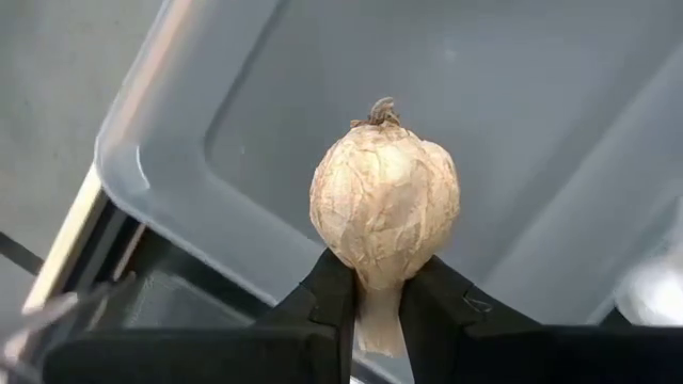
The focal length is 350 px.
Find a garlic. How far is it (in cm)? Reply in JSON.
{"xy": [385, 190], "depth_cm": 7.9}
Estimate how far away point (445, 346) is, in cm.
6.4
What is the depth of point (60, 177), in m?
1.141
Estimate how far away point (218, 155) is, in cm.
18.8
